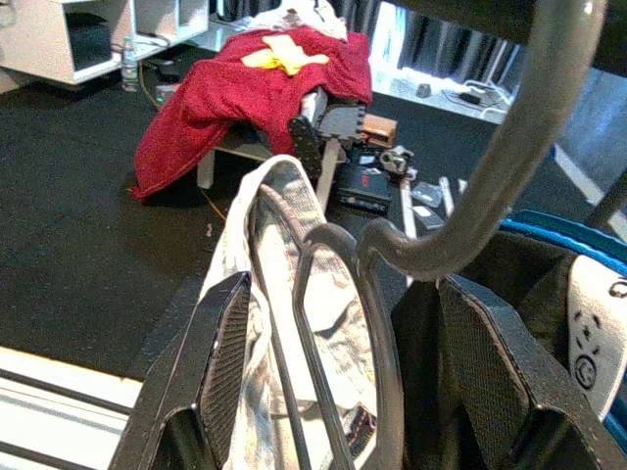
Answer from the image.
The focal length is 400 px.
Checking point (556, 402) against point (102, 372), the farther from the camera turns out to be point (102, 372).
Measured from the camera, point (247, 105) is 1148 millimeters away.
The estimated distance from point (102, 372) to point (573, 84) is 1045 millimeters.
